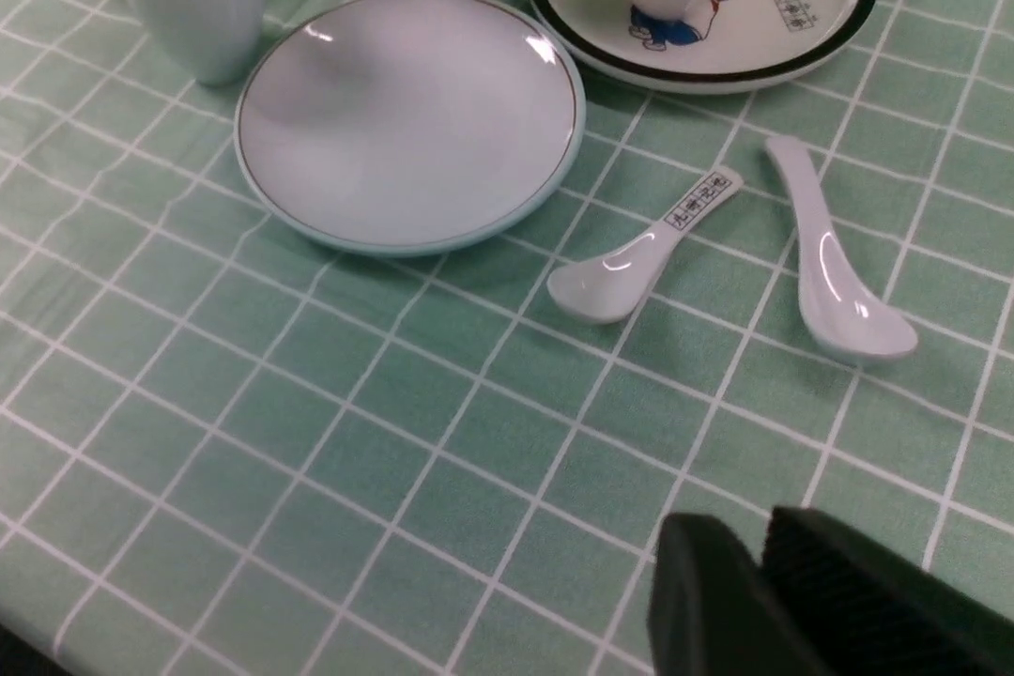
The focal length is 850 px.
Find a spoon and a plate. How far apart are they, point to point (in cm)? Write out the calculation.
Spoon: at (861, 331), depth ≈ 37.1 cm
Plate: at (410, 125), depth ≈ 45.9 cm
Offset across the image ≈ 22.8 cm
Depth offset = 45.9 - 37.1 = 8.8 cm
Distance = √(offset across the image² + depth offset²) = √(22.8² + 8.8²) = 24.4 cm
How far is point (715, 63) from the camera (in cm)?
46.4
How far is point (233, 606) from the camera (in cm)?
34.9
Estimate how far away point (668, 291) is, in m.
0.405
